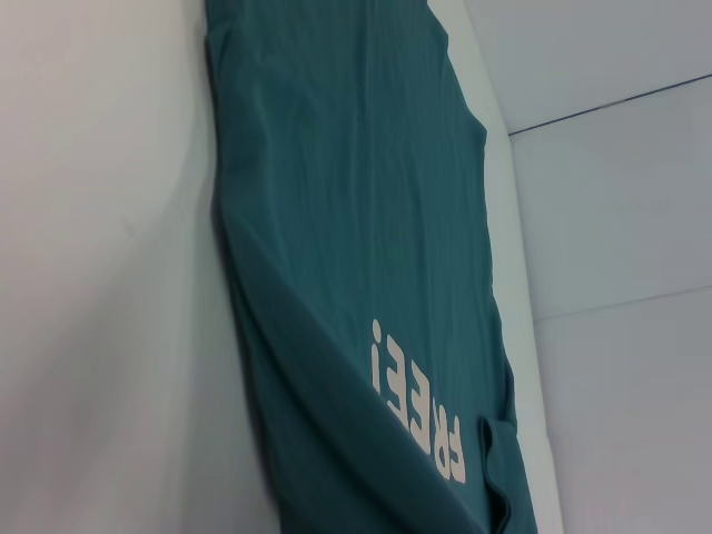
In camera coordinates, pixel <90, 157> has a depth of 19 centimeters.
Measured in 3D, the distance from the shirt @ <346, 223> to pixel <90, 157> is 19 centimeters.
Pixel <31, 135> and pixel <273, 86> are 15 centimeters apart.
The shirt @ <346, 223> lies at roughly 37 centimeters from the camera.
The depth of pixel <369, 338> is 37 centimeters.
